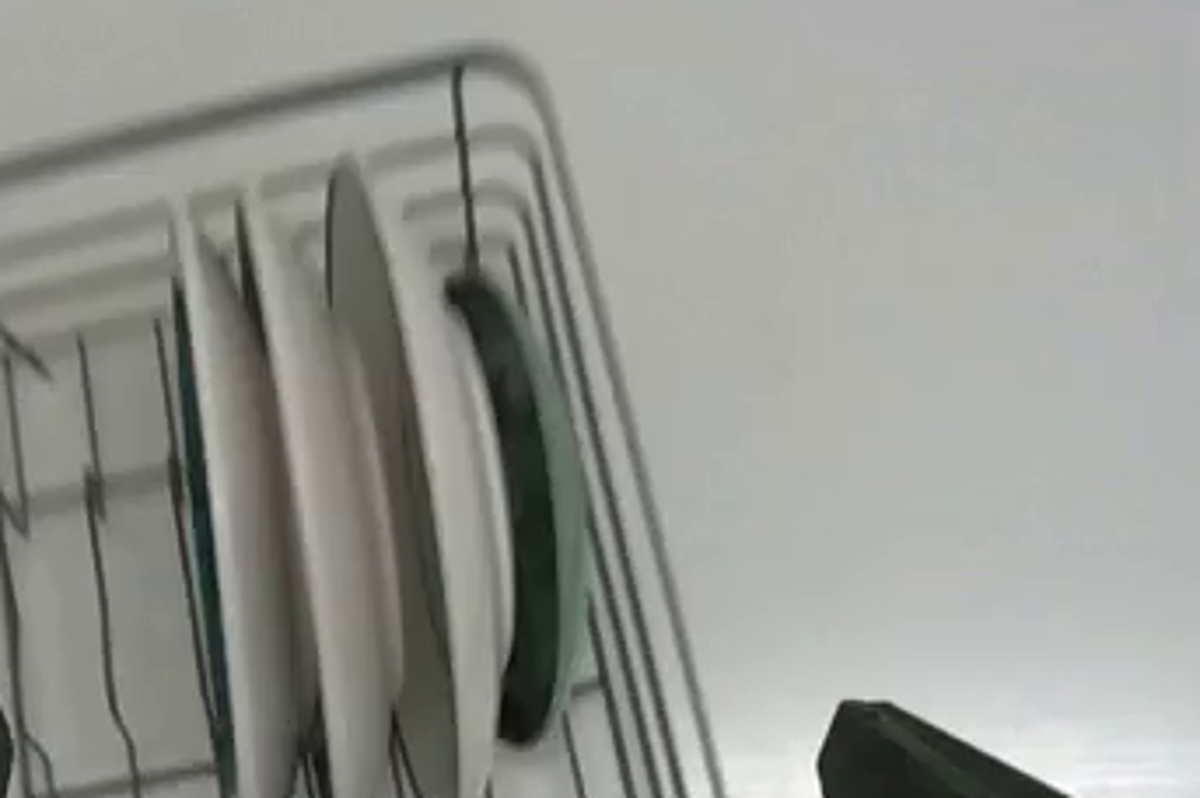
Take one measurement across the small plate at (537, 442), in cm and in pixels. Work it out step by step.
Physical size ≈ 12.0 cm
Opposite edges: (505, 296), (556, 717)
Apparent size = √((556 - 505)² + (717 - 296)²) = 424 px
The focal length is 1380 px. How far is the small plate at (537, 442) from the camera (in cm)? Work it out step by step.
Depth = focal length · physical size / apparent size = 1380 · 12.0 / 424 = 39.1 cm
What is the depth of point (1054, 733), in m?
0.464
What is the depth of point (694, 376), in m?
0.511
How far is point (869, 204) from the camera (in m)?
0.520
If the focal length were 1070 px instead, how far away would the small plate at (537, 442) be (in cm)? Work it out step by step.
Depth = focal length · physical size / apparent size = 1070 · 12.0 / 424 = 30.3 cm
